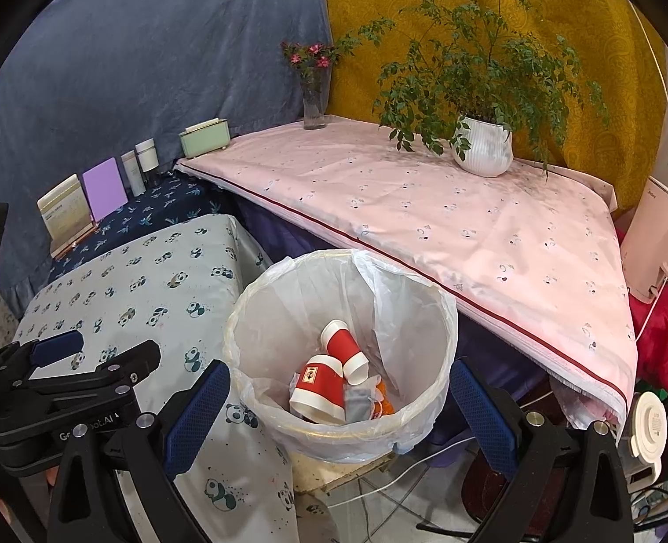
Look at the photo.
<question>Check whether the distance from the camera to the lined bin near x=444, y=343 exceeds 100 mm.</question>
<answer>Yes.</answer>
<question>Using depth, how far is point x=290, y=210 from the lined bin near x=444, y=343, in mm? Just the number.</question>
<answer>331</answer>
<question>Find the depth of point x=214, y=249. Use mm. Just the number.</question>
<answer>434</answer>
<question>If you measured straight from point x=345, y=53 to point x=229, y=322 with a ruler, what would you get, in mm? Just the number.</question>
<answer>1115</answer>
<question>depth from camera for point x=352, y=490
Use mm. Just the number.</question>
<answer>675</answer>
